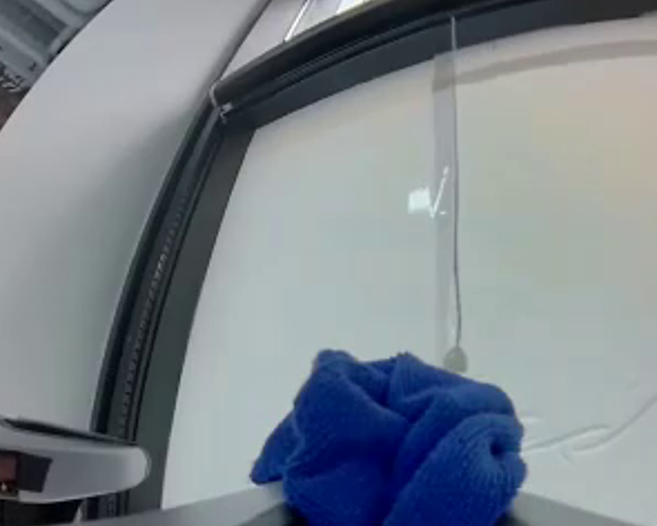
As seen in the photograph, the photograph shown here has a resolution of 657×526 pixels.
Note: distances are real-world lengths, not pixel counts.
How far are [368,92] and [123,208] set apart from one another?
0.447 m

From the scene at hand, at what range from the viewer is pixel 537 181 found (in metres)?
0.299

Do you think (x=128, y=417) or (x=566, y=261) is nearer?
(x=566, y=261)

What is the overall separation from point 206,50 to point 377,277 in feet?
2.346

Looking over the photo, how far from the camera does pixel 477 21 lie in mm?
391

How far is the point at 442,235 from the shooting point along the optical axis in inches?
13.22

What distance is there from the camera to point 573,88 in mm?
323

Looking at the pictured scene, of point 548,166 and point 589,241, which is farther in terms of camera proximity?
point 548,166

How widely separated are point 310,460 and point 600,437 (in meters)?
0.240

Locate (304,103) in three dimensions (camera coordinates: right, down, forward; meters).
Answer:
(-0.051, -0.295, 0.616)

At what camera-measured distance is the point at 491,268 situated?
289 mm

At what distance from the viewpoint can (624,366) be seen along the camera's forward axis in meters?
0.187

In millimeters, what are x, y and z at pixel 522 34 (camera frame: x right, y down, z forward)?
(268, -352, 410)

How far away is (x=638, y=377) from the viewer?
0.581 feet

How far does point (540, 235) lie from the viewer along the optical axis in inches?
10.81

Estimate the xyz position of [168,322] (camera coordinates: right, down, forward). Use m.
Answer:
(-0.246, 0.084, 0.497)

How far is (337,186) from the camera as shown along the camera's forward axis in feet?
1.527

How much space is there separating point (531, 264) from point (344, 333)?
0.200 metres

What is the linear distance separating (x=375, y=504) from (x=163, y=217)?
59.3 centimetres

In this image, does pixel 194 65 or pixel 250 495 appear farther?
pixel 194 65

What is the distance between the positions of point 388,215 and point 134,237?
0.437 m

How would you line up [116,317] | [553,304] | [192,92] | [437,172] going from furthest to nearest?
[192,92] > [116,317] > [437,172] > [553,304]

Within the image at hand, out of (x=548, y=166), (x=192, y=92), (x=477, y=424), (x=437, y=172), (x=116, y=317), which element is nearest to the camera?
(x=477, y=424)
